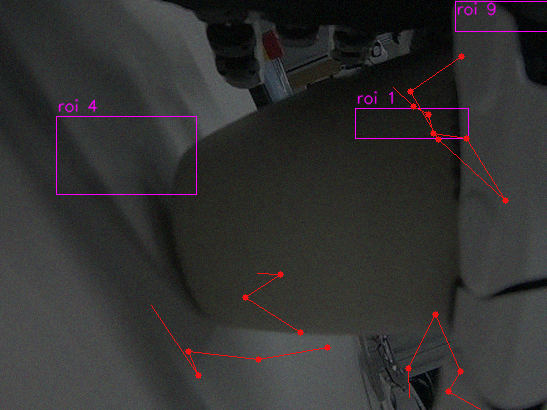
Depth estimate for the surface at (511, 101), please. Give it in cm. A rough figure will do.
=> 8 cm
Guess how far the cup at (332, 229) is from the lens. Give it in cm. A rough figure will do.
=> 11 cm
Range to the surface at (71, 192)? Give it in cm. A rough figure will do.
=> 11 cm
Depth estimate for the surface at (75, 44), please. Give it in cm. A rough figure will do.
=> 14 cm
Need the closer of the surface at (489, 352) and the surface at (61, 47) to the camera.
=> the surface at (489, 352)
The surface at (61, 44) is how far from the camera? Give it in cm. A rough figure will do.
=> 13 cm
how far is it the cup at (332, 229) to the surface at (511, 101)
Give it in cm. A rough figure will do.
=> 5 cm
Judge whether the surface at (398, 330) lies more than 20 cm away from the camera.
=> no
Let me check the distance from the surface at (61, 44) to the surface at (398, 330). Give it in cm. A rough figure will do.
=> 10 cm
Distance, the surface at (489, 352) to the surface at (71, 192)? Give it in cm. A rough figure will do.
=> 8 cm
